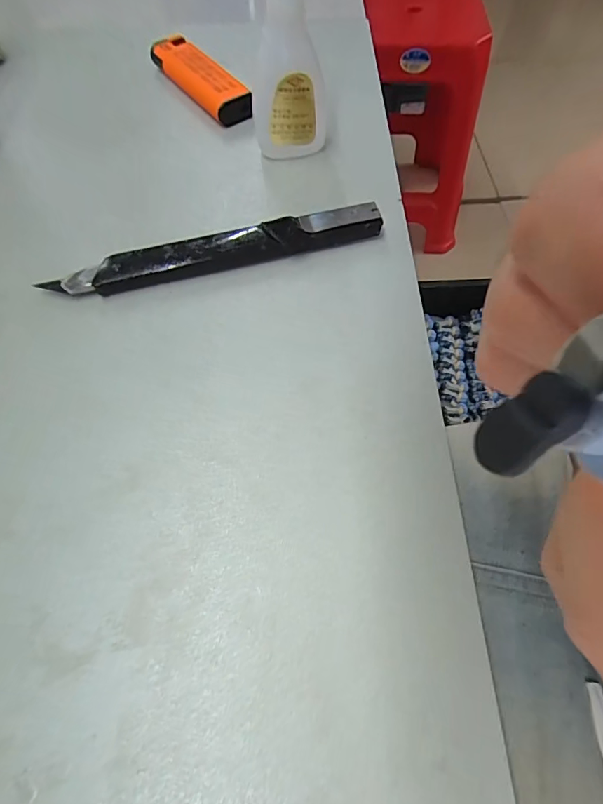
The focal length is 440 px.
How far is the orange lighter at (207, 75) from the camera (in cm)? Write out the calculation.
Opposite edges: (157, 41), (248, 119)
True size parallel to the image plane ≈ 6.8 cm
Size in pixels = sqrt((248 - 157)^2 + (119 - 41)^2) = 120 px
Depth = focal length * true size / size in pixels = 440 * 6.8 / 120 = 24.9 cm
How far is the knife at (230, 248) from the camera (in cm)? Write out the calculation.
Opposite edges: (37, 288), (380, 213)
True size parallel to the image plane ≈ 14.9 cm
Size in pixels = sqrt((380 - 37)^2 + (288 - 213)^2) = 351 px
Depth = focal length * true size / size in pixels = 440 * 14.9 / 351 = 18.7 cm
